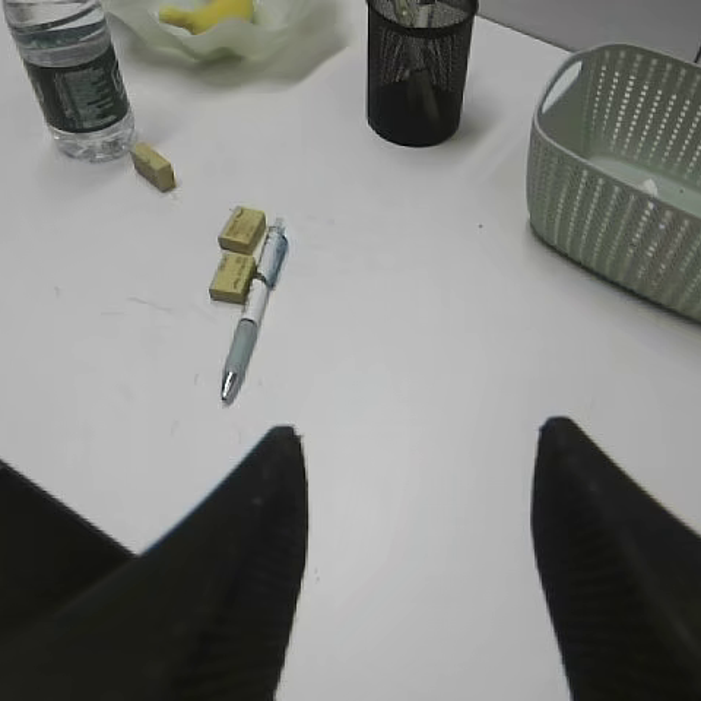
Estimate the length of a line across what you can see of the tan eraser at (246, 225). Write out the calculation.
Actual span ≈ 3.2 cm
Opposite edges: (232, 250), (255, 211)
Span in pixels = √((255 − 232)² + (250 − 211)²) = 45 px
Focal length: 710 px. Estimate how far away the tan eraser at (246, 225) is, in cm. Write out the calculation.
Depth = focal length × actual span / span in pixels = 710 × 3.2 / 45 = 50.5 cm
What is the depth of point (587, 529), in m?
0.092
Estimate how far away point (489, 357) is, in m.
0.450
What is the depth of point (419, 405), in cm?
42.3
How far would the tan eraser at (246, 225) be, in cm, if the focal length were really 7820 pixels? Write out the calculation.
Depth = focal length × actual span / span in pixels = 7820 × 3.2 / 45 = 556.1 cm
